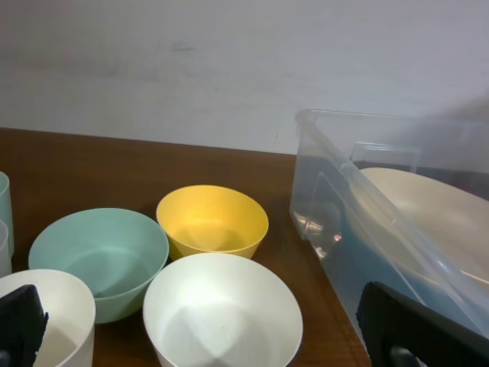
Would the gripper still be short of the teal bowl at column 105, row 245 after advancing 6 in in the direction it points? yes
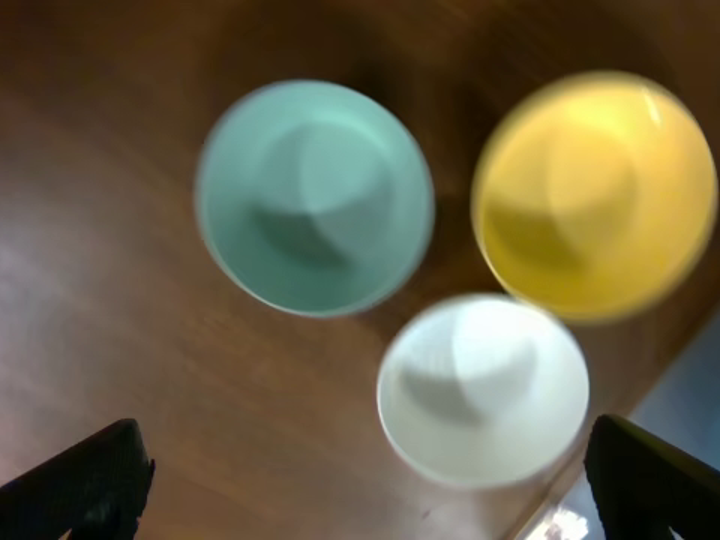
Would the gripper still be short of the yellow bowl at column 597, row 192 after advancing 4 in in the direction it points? yes
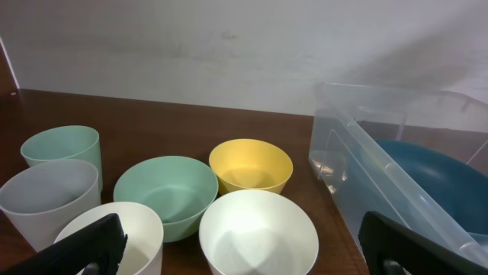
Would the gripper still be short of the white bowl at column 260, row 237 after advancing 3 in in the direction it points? yes
